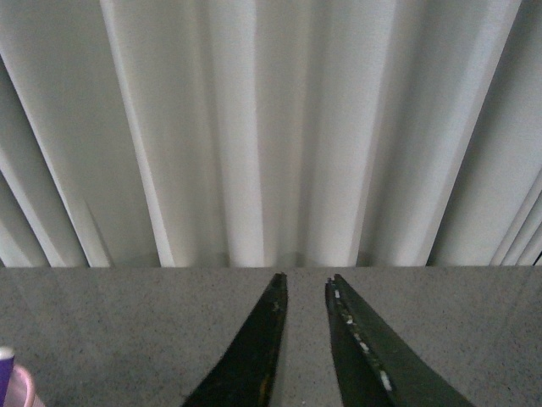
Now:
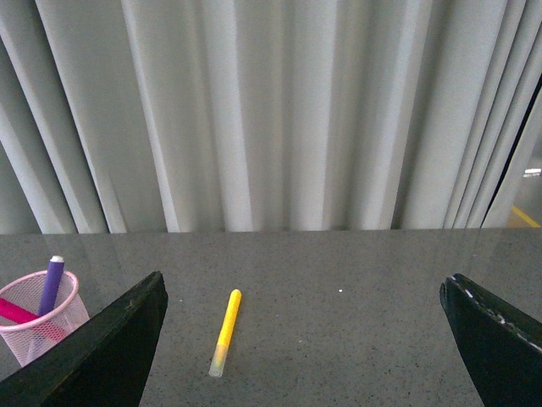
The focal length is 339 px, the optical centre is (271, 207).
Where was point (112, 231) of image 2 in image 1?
[92, 265]
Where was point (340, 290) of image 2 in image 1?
hidden
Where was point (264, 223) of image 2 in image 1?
[278, 257]
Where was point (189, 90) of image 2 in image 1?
[188, 95]
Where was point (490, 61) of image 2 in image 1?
out of view
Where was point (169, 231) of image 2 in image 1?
[163, 265]
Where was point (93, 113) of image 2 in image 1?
[61, 125]
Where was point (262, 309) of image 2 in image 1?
[286, 394]
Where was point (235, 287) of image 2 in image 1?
hidden
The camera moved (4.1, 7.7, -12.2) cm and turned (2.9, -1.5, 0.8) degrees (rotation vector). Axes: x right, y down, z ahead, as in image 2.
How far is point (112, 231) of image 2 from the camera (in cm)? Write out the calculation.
In image 1: (92, 265)
Lens distortion: small
With the camera's turn undone = (92, 265) rotated by (-2.9, 1.5, -0.8) degrees = (102, 284)
Parallax in y = 284 − 231 = 53 px
Pixels from centre = 284 − 207 = 77 px
Depth = (focal length × move down − pixels from centre × move ahead) ÷ parallax = (339 × 7.7 − 77 × (-12.2)) ÷ 53 = (2610.3 − (-939.4)) ÷ 53 = 3549.7 ÷ 53 = 67.0 cm
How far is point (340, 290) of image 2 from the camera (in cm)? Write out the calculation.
In image 1: hidden, so can't triangulate
Estimated depth ≈ 51.2 cm
